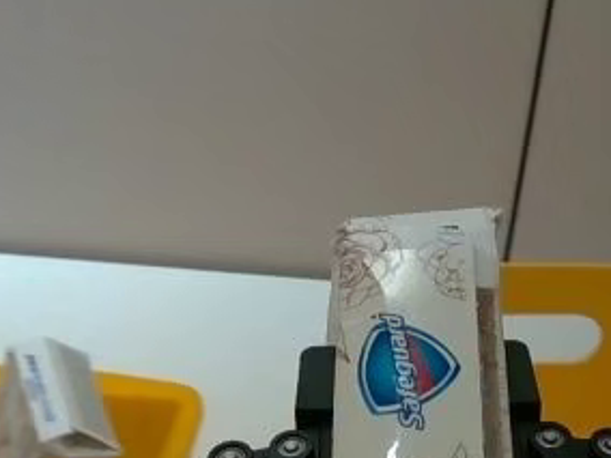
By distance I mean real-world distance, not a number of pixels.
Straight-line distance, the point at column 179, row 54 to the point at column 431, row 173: 0.175 m.
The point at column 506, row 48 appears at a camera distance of 0.496 m.
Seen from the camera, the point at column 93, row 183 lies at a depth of 0.582 m.
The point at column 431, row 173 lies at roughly 0.551 m from the camera.
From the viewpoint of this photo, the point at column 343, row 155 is 0.551 m away.
